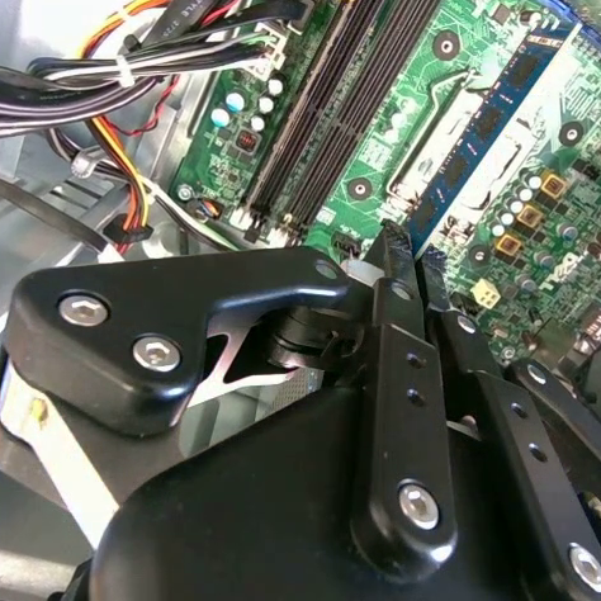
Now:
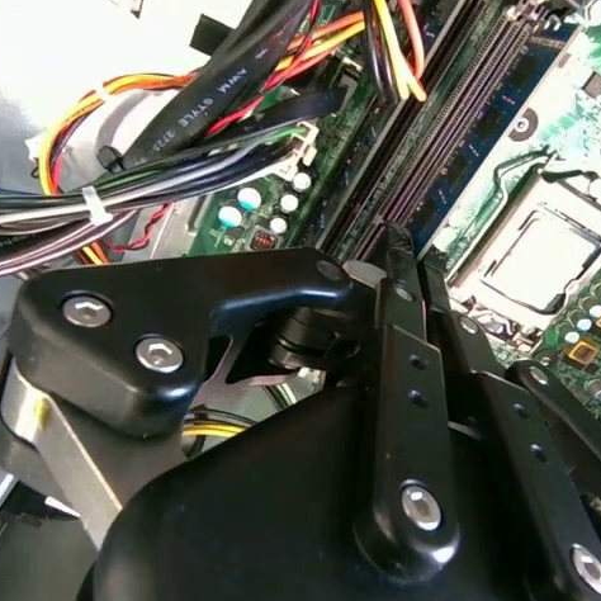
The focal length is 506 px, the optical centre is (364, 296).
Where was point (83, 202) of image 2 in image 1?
[115, 64]
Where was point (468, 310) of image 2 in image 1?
[413, 205]
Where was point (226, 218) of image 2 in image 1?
[217, 119]
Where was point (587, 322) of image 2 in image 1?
[509, 216]
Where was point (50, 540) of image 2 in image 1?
hidden
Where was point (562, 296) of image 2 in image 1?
[488, 193]
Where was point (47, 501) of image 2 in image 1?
hidden
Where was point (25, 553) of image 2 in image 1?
hidden
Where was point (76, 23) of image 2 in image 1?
out of view
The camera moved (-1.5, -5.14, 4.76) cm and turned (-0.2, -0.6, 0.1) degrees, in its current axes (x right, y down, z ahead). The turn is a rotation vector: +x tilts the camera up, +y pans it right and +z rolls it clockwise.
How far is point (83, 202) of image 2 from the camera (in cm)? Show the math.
Same point in image 1: (115, 64)
Lens distortion: small
Corrected for the turn = (115, 64) rotated by (0.2, 0.6, -0.1) degrees = (121, 63)
Shift in y = 63 - 202 = -139 px
Pixels from centre = 63 - 296 = -233 px
Depth = (focal length × move down - pixels from centre × move ahead) / shift = (506 × (-5.14) - (-233) × 4.76) / (-139) = (-2600.84 - (-1109.08)) / (-139) = -1491.76 / (-139) = 10.7 cm
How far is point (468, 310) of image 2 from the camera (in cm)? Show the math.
Same point in image 1: (413, 205)
Lens distortion: small
Corrected for the turn = (413, 205) rotated by (0.2, 0.6, -0.1) degrees = (418, 203)
Shift in y = 203 - 310 = -107 px
Pixels from centre = 203 - 296 = -93 px
Depth = (focal length × move down - pixels from centre × move ahead) / shift = (506 × (-5.14) - (-93) × 4.76) / (-107) = (-2600.84 - (-442.68)) / (-107) = -2158.16 / (-107) = 20.2 cm
